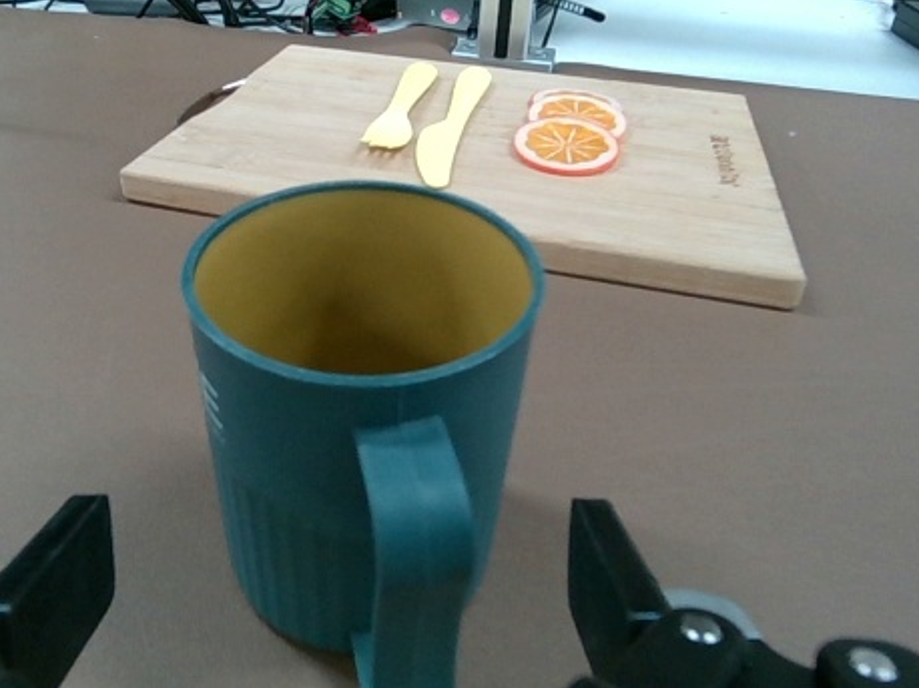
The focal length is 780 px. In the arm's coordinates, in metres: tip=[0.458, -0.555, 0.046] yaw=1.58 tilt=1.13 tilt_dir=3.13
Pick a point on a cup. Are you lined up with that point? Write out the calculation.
Cup: at (364, 311)
Where the gripper would land if lowered straight down: (340, 543)
Error right in the image ≈ 0.003 m
Error up in the image ≈ 0.076 m
Image right, in the arm's axes = (cos(yaw), sin(yaw)) = (cos(1.58), sin(1.58)) = (-0.009, 1.000)
Image up, in the arm's axes = (-sin(yaw), cos(yaw)) = (-1.000, -0.009)
Move = error right · image right + error up · image up = 0.003 · (-0.009, 1.000) + 0.076 · (-1.000, -0.009) = (-0.076, 0.002) m
Target = tip + move = (0.458, -0.555) + (-0.076, 0.002) = (0.382, -0.553) m
Distance to move = √((-0.076)² + 0.002²) = 0.076 m
Lined up (within 0.02 m)? 0.076 ≥ 0.02, so no
